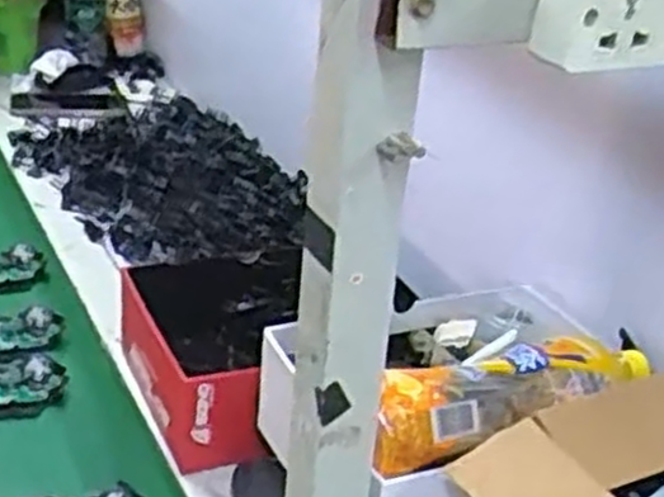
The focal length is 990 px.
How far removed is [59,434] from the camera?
80.9 cm

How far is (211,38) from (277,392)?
0.794m

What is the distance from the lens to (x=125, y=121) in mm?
1300

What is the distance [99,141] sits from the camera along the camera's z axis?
1267mm

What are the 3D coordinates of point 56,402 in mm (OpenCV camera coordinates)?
(-231, 129, 844)

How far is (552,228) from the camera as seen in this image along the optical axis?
2.611ft

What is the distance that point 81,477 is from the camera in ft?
2.487

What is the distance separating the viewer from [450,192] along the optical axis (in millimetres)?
815

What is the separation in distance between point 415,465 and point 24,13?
3.715 feet

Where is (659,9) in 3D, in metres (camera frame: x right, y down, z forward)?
(0.148, -0.108, 0.440)

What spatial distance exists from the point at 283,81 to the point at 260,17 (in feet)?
0.276

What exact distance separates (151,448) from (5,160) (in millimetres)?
582

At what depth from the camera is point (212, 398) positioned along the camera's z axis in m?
0.748

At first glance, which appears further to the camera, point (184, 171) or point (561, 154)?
point (184, 171)

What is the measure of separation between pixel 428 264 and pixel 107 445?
1.019 ft

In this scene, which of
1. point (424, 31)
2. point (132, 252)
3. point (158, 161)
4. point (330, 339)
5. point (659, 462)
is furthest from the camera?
point (158, 161)

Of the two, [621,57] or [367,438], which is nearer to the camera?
[621,57]

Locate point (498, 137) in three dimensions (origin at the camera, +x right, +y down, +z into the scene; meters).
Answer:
(0.127, -0.085, 0.750)

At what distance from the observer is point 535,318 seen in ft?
2.595

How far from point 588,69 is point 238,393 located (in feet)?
1.346

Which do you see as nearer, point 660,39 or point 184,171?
point 660,39

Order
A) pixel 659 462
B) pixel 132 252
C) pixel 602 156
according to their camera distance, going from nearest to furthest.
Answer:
pixel 659 462, pixel 602 156, pixel 132 252

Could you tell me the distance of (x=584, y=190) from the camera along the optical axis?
0.752m
